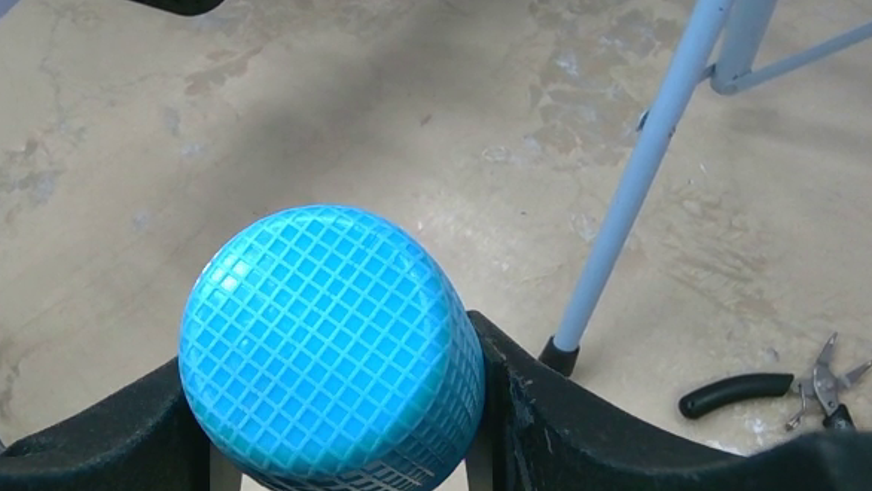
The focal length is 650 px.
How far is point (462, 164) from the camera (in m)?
0.449
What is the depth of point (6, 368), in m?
0.477
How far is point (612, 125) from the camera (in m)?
0.432
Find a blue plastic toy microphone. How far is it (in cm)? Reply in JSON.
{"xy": [329, 347], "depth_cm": 8.0}
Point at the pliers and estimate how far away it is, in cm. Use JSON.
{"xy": [816, 386], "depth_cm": 33.0}
